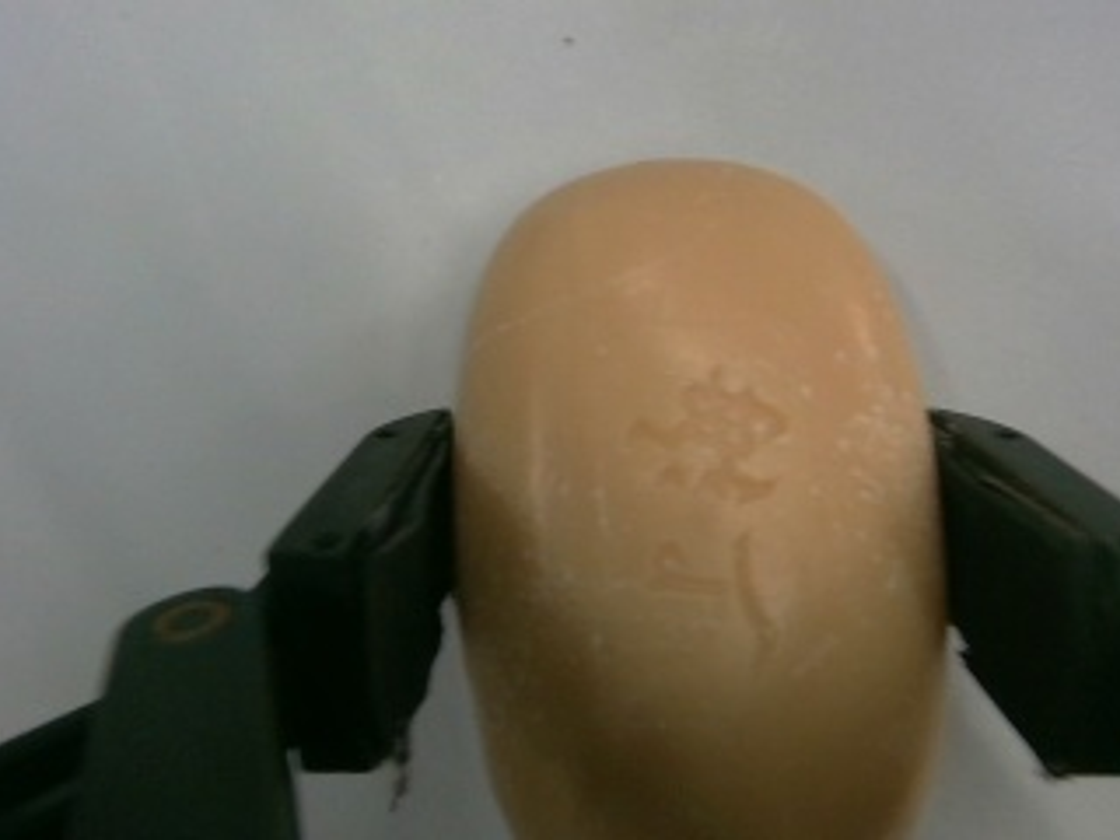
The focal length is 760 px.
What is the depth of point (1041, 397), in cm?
11.2
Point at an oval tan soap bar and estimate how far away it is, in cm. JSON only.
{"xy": [701, 561], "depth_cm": 6.9}
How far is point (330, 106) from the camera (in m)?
0.12
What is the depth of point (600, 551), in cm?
7.1
